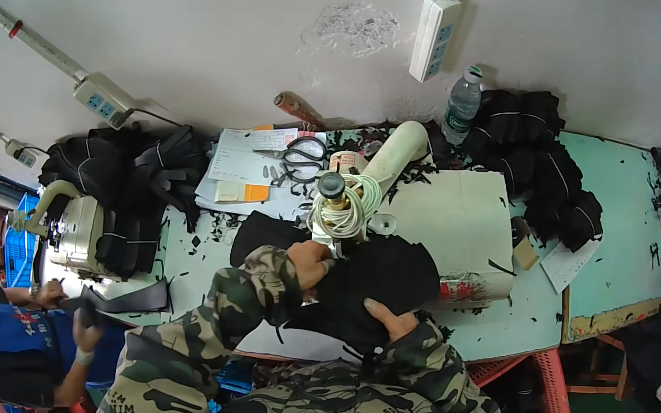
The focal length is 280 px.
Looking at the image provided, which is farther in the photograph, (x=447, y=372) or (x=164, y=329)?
(x=447, y=372)

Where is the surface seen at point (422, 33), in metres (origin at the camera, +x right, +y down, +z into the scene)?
(0.142, -0.263, 0.353)

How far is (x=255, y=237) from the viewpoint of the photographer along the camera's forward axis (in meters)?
0.58

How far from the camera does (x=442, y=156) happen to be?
0.59 metres

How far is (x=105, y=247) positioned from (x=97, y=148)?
28.6 centimetres

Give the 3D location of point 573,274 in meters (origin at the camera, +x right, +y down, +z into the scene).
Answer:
(0.585, 0.149, 0.473)

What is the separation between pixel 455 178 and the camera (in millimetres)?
454

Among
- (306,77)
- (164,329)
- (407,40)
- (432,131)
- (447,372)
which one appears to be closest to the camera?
(164,329)

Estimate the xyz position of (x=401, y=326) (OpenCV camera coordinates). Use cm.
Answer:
(9.7, 15.9, 34.7)

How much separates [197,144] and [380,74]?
45.8cm

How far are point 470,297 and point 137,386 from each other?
0.48 metres

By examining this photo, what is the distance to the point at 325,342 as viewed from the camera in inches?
21.20

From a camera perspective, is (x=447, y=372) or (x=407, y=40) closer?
(x=447, y=372)

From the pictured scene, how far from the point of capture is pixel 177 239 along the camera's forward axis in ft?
2.20

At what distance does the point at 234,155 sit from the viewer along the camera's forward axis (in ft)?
2.22

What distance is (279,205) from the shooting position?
64.0 cm

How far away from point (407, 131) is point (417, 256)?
0.613 ft

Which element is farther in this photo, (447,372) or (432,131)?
(432,131)

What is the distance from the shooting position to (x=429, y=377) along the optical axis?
1.047 ft

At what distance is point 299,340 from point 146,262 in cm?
47.7

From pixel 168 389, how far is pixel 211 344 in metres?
0.07

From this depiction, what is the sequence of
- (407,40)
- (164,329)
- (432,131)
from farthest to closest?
(432,131) → (407,40) → (164,329)

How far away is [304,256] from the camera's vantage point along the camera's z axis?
14.34 inches
